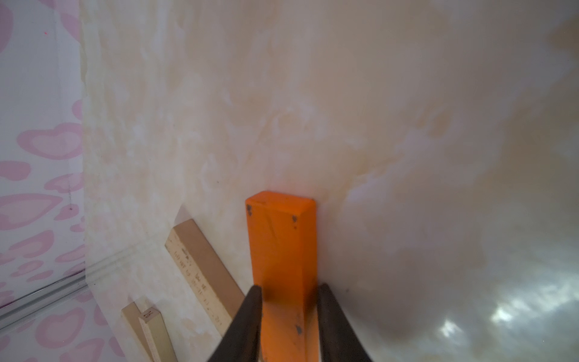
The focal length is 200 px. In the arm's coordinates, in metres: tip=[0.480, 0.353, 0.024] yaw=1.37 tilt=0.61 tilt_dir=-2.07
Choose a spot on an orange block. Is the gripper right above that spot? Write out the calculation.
Orange block: at (282, 251)
Where the gripper would land: (288, 297)
Offset right in the image ≈ 0.000 m
Offset up in the image ≈ 0.025 m
Image right, in the arm's axes = (cos(yaw), sin(yaw)) = (cos(1.37), sin(1.37)) = (0.199, 0.980)
Image up, in the arm's axes = (-sin(yaw), cos(yaw)) = (-0.980, 0.199)
Move = offset right × image right + offset up × image up = 0.000 × (0.199, 0.980) + 0.025 × (-0.980, 0.199) = (-0.025, 0.005) m
Target = tip + move = (0.480, 0.353) + (-0.025, 0.005) = (0.455, 0.358) m
Distance to move = √((-0.025)² + 0.005²) = 0.025 m
Lined up (within 0.02 m)? 0.025 ≥ 0.02, so no
